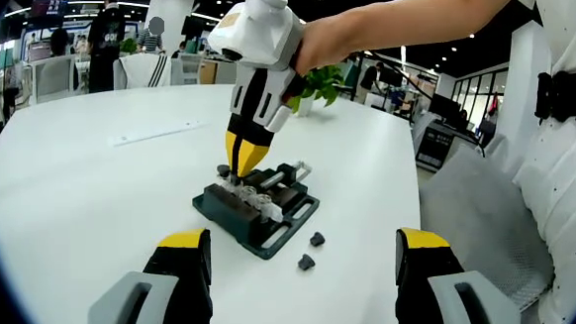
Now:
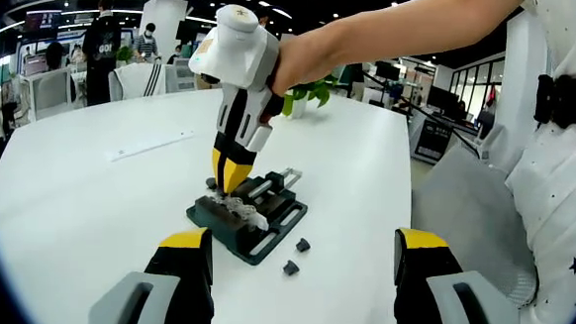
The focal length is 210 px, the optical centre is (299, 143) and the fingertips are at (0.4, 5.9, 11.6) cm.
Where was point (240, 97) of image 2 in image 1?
[257, 78]
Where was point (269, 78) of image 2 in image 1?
[293, 58]
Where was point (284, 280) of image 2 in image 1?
[298, 275]
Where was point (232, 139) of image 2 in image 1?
[249, 119]
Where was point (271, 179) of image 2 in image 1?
[283, 171]
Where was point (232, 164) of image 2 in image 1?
[248, 146]
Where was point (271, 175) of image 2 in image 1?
[283, 167]
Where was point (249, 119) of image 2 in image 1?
[270, 98]
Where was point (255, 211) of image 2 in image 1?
[270, 201]
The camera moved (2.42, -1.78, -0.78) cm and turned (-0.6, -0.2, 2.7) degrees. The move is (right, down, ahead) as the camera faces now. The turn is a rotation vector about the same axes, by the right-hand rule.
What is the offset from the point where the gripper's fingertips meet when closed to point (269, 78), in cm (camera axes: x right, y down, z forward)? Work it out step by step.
In image 1: (293, 58)
Lens distortion: small
Without the rotation = (293, 58) rotated by (0.6, 0.2, -2.7) degrees = (290, 56)
Disparity in y = 56 − 78 = -22 px
Pixels from centre = 56 − 143 = -87 px
Depth = (focal length × move down − pixels from centre × move ahead) / disparity = (210 × (-1.78) − (-87) × (-0.78)) / (-22) = (-373.8 − 67.86) / (-22) = -441.66 / (-22) = 20.1 cm
Right of the camera ≈ -3.0 cm
Down from the camera ≈ -6.4 cm
Offset = (right, down, depth) − fingertips = (-3.0, -6.4, 20.1) − (0.4, 5.9, 11.6) = (-3.4, -12.3, 8.5) cm
Between the fingers? no
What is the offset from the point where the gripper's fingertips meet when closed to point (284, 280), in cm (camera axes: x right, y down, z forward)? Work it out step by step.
In image 1: (298, 275)
Lens distortion: too large to triangulate
Depth by eye ≈ 20.7 cm
Right of the camera ≈ -1.8 cm
Down from the camera ≈ 16.1 cm
Offset = (right, down, depth) − fingertips = (-1.8, 16.1, 20.7) − (0.4, 5.9, 11.6) = (-2.2, 10.2, 9.1) cm
Between the fingers? no
